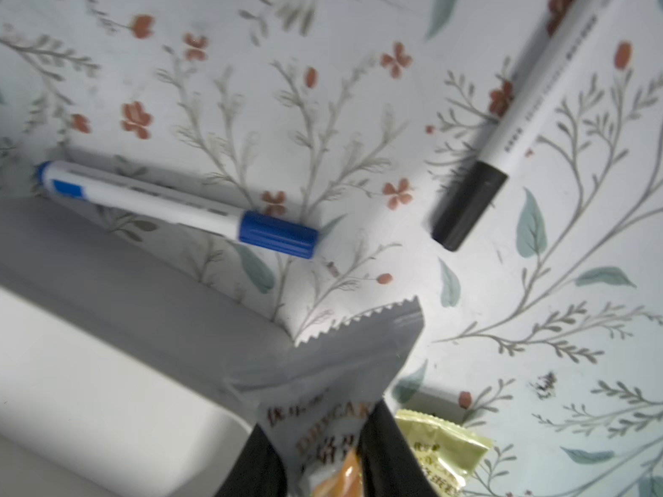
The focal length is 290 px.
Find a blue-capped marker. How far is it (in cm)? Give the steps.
Position in the image: (181, 210)
Opposite edges: (37, 171), (316, 245)
Apparent size = √((316 - 37)² + (245 - 171)²) = 289 px
Real size ≈ 14.3 cm
Depth = focal length · real size / apparent size = 290 · 14.3 / 289 = 14.3 cm
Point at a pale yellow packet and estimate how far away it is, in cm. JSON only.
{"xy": [441, 449], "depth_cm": 15.9}
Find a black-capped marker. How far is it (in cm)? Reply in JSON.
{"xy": [520, 127], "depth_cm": 11.6}
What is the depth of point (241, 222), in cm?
13.8
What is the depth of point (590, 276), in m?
0.14
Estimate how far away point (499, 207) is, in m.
0.14
